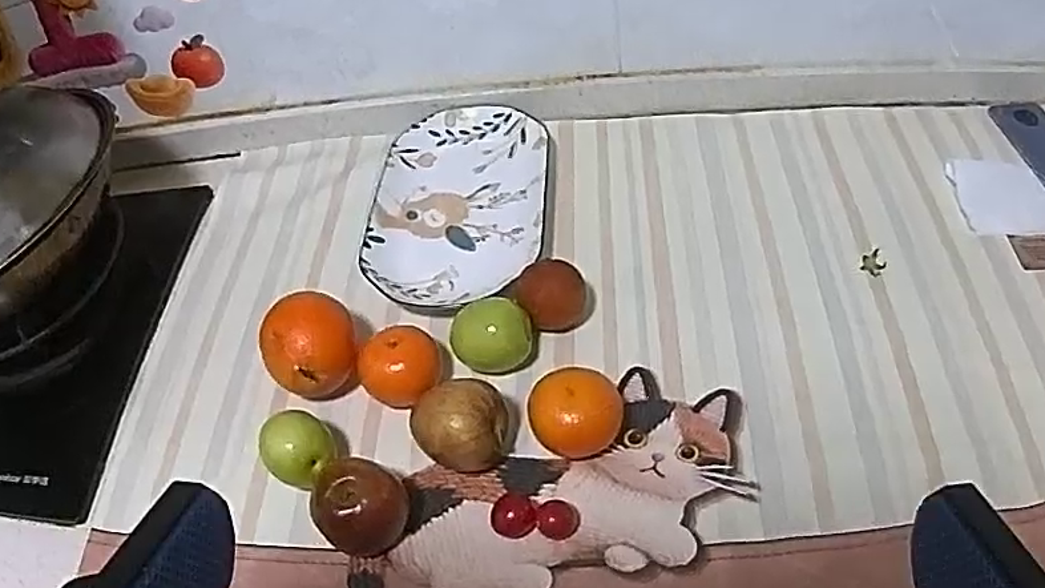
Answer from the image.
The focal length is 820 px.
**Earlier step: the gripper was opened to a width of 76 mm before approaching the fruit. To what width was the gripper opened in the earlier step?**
76 mm

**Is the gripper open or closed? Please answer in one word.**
Open

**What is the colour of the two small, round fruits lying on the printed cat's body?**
The two small, round fruits are red.

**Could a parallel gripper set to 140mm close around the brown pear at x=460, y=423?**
Yes

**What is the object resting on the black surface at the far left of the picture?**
It is a cooking pan with a lid.

